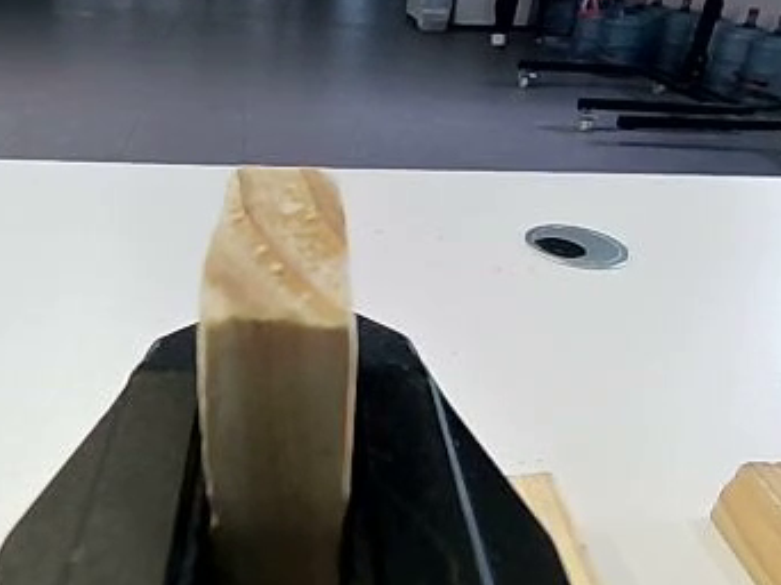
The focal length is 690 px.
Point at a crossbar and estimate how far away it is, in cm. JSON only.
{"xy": [277, 433], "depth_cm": 6.0}
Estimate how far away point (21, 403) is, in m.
0.269
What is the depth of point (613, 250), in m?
0.412
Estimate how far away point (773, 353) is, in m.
0.324
